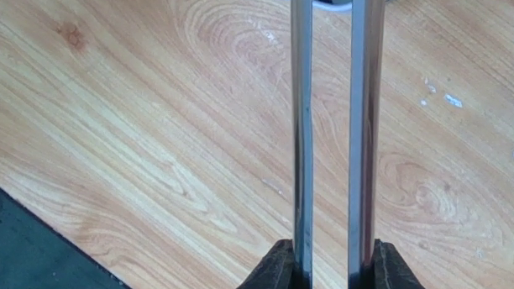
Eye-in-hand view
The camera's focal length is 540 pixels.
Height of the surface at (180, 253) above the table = 0.0 centimeters
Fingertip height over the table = 12.5 centimeters
